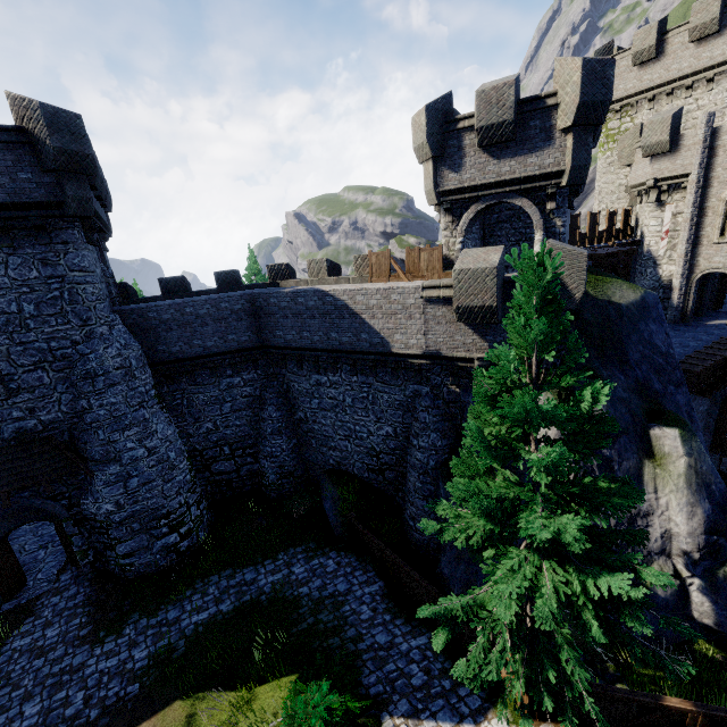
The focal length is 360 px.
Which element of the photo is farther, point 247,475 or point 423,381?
point 247,475

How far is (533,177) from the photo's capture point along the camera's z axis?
13.7m

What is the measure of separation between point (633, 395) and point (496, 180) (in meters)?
9.38

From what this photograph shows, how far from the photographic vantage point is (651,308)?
46.1 feet

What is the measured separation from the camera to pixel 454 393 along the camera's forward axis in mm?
14000

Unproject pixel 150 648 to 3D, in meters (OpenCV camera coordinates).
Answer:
(-7.09, 9.47, 12.10)

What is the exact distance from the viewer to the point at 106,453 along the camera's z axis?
14.1m

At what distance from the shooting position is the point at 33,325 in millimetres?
12695

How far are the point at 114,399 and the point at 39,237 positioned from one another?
6.00m

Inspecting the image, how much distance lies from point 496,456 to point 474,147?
12.2 metres

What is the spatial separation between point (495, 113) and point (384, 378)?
10.7 m

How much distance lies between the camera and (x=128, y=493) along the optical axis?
571 inches

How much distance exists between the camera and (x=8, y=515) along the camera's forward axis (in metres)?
14.3

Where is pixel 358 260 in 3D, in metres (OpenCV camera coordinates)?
(-0.26, -5.21, 18.42)

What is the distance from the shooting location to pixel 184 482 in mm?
16094

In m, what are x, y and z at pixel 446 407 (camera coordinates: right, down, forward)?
(3.29, 1.72, 14.34)

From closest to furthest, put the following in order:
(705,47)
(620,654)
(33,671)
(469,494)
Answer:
1. (469,494)
2. (620,654)
3. (33,671)
4. (705,47)

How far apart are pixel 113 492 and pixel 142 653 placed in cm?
564

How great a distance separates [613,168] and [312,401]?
92.4 feet

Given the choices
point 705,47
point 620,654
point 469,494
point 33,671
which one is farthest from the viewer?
point 705,47

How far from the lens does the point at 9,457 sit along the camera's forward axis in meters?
12.8

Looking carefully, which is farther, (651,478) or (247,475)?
(247,475)

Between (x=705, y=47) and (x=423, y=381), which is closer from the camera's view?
(x=423, y=381)
